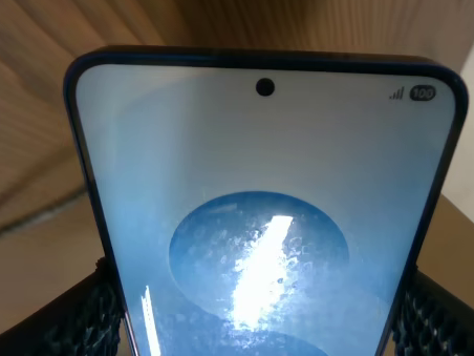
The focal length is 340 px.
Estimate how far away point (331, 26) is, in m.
0.221
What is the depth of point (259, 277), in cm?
8.4
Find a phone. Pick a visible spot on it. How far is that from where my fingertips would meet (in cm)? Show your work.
Where the fingertips would meet: pixel (258, 288), depth ≈ 9.5 cm
Phone: pixel (264, 155), depth ≈ 6.8 cm
Forward = object depth - fingertip depth = 6.8 - 9.5 = -2.7 cm
Right of the fingertips ≈ 0.2 cm
Down from the fingertips ≈ -3.6 cm
Total distance = sqrt(forward^2 + right^2 + down^2) = sqrt((-2.7)^2 + 0.2^2 + (-3.6)^2) = 4.5 cm
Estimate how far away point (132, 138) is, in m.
0.068
